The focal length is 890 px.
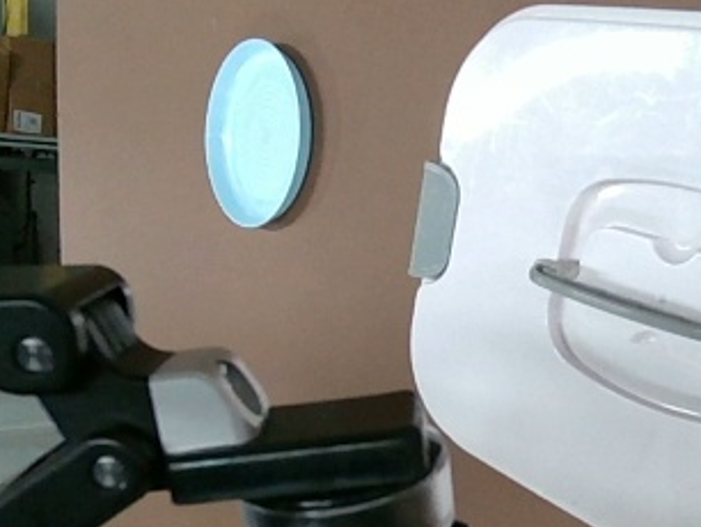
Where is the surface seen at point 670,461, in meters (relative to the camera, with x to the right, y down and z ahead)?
(0.142, 0.088, 0.375)

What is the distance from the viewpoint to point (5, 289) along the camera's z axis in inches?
6.70

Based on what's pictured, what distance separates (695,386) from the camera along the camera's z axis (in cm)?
36.4

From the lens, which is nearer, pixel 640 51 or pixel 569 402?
pixel 640 51

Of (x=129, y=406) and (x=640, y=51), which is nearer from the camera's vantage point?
(x=129, y=406)

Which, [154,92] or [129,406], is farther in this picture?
[154,92]

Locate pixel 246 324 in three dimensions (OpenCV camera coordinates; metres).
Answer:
(-0.111, 0.068, 0.990)

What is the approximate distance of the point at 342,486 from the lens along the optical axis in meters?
0.152

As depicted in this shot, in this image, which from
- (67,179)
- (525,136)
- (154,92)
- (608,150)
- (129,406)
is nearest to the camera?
(129,406)

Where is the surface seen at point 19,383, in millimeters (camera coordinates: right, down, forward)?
(-60, 22, 169)

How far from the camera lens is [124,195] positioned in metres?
1.242

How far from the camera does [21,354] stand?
0.168m

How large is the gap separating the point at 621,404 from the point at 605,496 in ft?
0.155

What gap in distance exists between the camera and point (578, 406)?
416 millimetres

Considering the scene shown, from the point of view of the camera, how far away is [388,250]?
2.583 feet

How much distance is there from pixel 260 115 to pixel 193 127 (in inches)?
6.36

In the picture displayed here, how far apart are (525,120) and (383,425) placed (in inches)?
12.35

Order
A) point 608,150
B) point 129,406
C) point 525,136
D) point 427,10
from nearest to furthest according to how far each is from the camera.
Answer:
point 129,406 < point 608,150 < point 525,136 < point 427,10

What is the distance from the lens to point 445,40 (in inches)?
28.49

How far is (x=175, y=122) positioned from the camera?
111.5 cm

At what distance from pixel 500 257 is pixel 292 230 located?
0.479m

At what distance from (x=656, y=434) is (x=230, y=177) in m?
0.685

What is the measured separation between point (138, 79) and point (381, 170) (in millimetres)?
519
